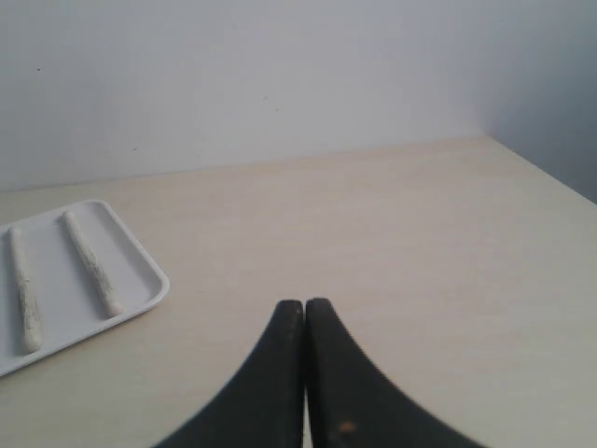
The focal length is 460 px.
- How far is pixel <161, 245> beyond pixel <275, 429> as seen from the camera in centimeters? Round it. Just the number.
= 45
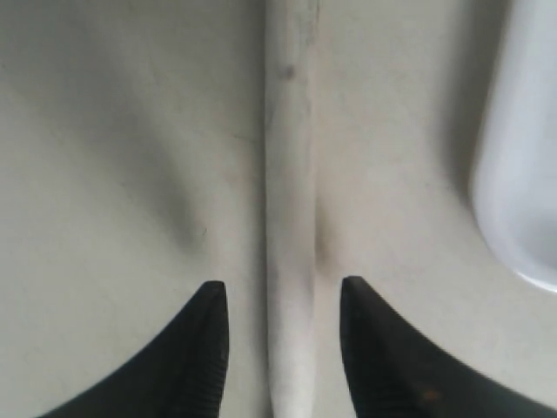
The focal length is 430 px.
- How far is pixel <385, 219> beyond pixel <427, 358> as seen from the camera in centimeters? Round it. Just the number.
= 5
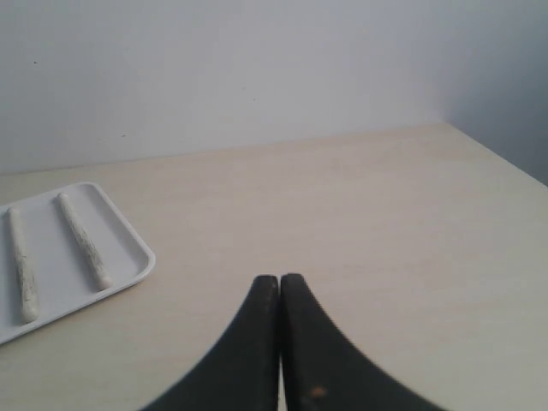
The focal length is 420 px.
- How far is pixel <84, 224> beyond pixel <239, 317> as seen from the camera in centimeters? Round it. Just the number.
= 43
